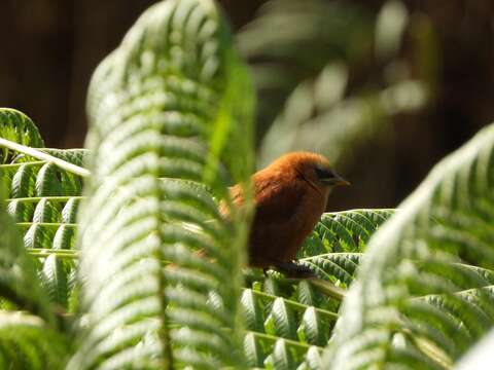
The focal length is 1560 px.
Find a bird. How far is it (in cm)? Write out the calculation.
Position in the image: (285, 209)
Edges: (260, 267), (310, 152)
Size in pixels = sqrt((310 - 260)**2 + (267 - 152)**2) = 125 px
Real size ~ 8.0 cm
Depth = focal length * real size / size in pixels = 1560 * 8.0 / 125 = 99.8 cm
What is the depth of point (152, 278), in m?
0.543
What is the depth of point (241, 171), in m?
0.532
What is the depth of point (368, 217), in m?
0.759
